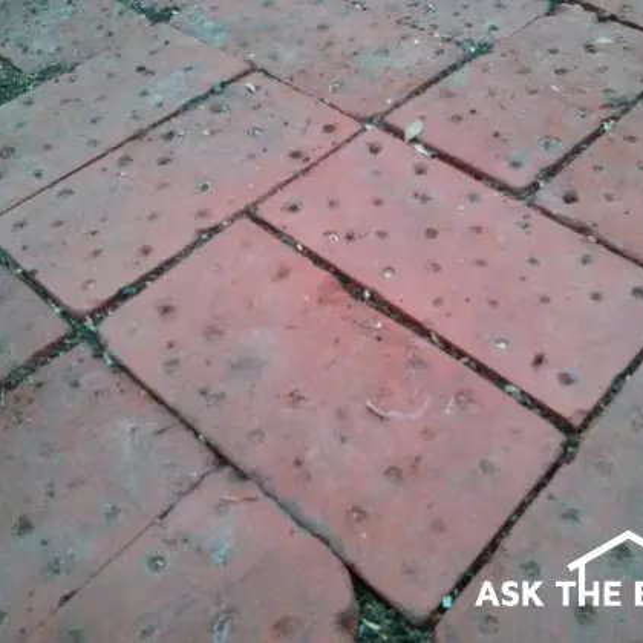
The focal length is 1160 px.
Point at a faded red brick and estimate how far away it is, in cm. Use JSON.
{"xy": [336, 411], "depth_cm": 46.9}
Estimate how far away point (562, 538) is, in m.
0.436
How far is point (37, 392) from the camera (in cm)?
48.1
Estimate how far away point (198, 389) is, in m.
0.478
